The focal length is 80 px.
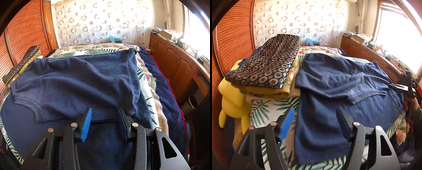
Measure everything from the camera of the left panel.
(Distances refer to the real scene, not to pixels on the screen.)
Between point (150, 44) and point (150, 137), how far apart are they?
216.4 cm

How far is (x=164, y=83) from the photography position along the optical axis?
0.55m

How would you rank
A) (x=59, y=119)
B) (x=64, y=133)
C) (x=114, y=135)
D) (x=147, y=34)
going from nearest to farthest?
(x=64, y=133) < (x=114, y=135) < (x=59, y=119) < (x=147, y=34)

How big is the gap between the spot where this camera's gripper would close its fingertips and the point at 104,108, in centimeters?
1.0

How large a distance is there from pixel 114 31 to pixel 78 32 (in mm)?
900

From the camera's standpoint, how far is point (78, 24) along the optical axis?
1.43m

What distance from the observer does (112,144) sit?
10.1cm

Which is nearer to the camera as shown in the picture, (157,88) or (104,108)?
(104,108)

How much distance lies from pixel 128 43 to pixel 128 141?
208.0cm

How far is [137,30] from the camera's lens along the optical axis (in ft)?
4.57

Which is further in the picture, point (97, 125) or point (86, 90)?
point (86, 90)

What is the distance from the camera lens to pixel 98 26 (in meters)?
1.46

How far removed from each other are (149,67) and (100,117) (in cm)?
79.4

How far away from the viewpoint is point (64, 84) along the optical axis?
0.549 feet

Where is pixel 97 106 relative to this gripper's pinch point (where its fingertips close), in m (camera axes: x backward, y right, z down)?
(-0.013, -0.012, -0.008)

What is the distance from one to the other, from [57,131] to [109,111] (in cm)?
8.9

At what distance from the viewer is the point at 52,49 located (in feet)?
3.55

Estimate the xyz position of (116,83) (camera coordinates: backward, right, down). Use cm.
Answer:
(-14.9, 2.2, -1.2)

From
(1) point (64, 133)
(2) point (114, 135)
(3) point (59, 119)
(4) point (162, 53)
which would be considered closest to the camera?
(1) point (64, 133)

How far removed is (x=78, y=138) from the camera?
0.06 metres

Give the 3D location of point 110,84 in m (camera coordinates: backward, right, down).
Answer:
(-0.150, 0.012, -0.010)

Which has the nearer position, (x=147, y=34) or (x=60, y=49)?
(x=60, y=49)

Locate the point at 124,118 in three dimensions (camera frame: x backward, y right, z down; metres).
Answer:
(-0.088, 0.023, 0.033)

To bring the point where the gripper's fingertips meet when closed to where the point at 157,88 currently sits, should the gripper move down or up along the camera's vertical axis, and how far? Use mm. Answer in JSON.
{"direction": "up", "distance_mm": 52}

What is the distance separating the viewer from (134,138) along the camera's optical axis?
0.06 meters

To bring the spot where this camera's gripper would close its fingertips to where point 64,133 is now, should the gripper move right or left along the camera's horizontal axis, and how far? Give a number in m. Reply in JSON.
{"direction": "left", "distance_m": 0.038}

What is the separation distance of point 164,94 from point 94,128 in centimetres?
59.4
